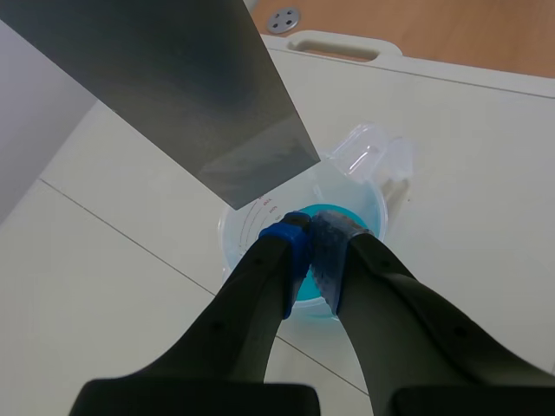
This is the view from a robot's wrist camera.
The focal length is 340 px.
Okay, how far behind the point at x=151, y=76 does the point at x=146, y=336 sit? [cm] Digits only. 20.1
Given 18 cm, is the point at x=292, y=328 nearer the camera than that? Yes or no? No.
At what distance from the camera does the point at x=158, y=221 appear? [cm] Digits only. 34.1
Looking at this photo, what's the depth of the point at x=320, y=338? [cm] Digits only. 24.4
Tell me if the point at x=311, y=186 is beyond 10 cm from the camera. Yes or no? Yes.
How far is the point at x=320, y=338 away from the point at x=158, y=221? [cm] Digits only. 19.7
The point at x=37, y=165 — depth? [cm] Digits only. 54.0
